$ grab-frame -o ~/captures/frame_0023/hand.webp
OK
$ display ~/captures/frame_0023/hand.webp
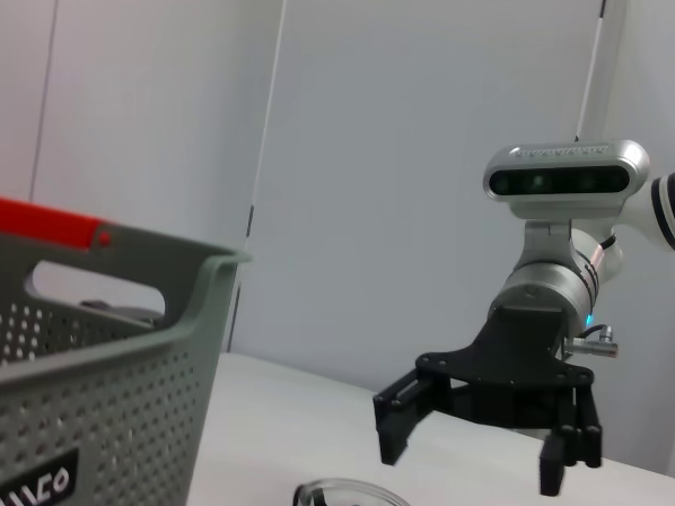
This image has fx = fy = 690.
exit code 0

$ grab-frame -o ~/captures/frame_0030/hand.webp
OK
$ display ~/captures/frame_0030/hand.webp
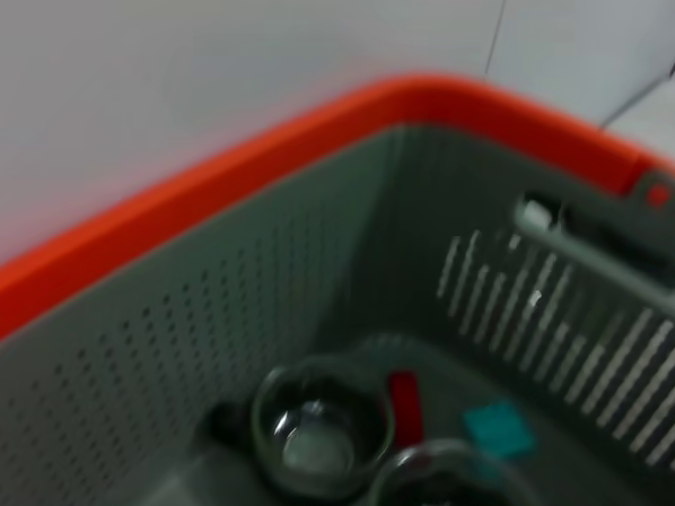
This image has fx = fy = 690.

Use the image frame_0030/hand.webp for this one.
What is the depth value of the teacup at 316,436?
about 39.5cm
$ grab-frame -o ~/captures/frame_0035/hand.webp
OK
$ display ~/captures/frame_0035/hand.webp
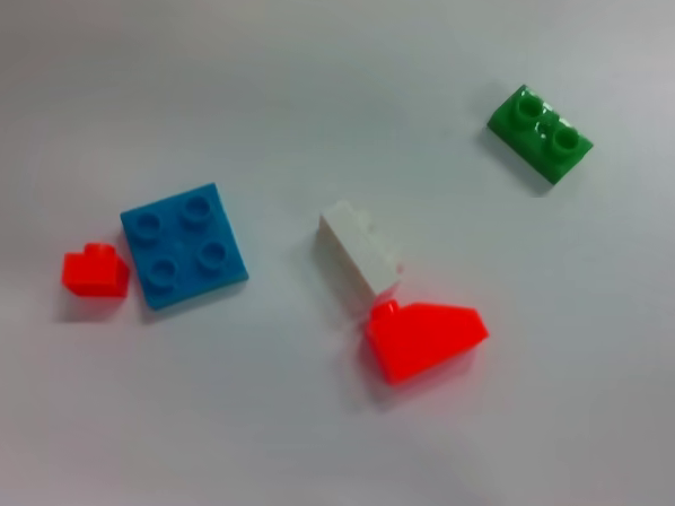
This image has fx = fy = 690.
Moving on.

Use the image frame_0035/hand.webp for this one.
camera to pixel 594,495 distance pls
about 20.6cm
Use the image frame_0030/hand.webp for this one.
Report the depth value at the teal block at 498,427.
about 39.7cm
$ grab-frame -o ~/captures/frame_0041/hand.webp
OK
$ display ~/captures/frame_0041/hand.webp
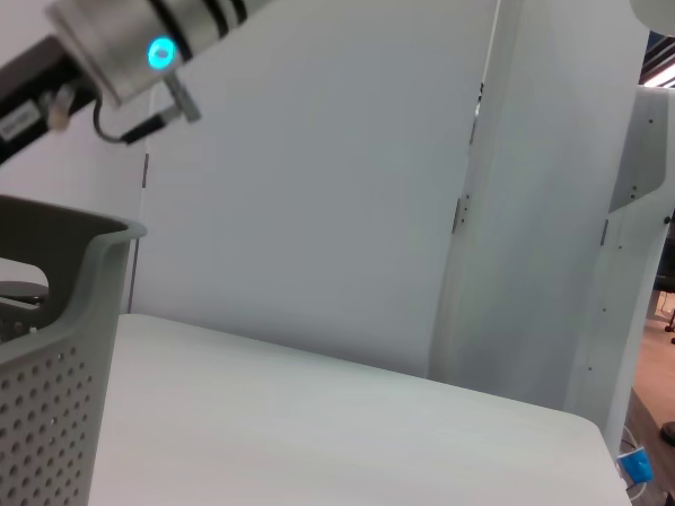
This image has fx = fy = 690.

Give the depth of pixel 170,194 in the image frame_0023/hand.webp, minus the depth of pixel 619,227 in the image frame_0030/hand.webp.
44.8cm
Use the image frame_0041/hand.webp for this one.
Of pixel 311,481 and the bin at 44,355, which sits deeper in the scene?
pixel 311,481
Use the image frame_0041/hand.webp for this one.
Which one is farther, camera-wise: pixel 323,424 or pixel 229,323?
pixel 229,323
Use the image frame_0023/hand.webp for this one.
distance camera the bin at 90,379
about 28.4cm
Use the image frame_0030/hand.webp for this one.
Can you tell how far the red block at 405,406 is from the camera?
about 40.1cm
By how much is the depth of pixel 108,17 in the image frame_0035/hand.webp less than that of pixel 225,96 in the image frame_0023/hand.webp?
59.2cm
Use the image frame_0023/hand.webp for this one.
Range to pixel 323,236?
about 90.4cm
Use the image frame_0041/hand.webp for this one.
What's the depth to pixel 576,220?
about 97.4cm
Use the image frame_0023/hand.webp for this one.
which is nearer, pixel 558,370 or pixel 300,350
pixel 558,370
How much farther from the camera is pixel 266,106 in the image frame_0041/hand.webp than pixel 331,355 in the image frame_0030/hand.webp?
40.5cm
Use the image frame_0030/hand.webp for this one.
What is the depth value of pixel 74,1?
about 20.0cm
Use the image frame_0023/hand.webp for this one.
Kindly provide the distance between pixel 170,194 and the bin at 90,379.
about 49.5cm
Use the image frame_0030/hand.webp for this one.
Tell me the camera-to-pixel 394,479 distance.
about 31.2cm
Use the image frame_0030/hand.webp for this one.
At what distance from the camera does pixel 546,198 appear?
about 33.3cm
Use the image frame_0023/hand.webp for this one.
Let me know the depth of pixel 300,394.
about 79.6cm
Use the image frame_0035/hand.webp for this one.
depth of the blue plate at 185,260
about 20.9cm
